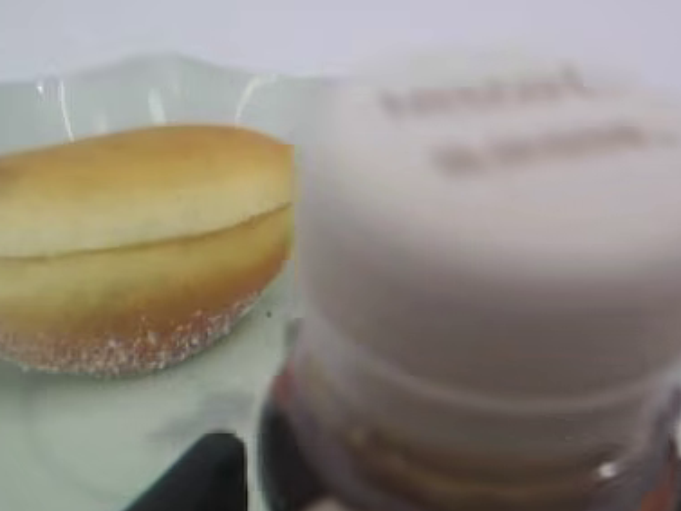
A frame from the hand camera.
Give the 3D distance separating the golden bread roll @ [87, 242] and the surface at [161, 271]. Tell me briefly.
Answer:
0.8 inches or so.
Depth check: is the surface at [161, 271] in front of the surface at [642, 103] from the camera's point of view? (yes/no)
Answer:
Yes.
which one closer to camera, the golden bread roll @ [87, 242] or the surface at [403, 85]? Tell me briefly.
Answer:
Looks like the surface at [403, 85].
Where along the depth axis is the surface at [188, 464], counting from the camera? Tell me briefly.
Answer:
Looks like 4.2 inches.
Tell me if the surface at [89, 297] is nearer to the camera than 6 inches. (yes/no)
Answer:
No.
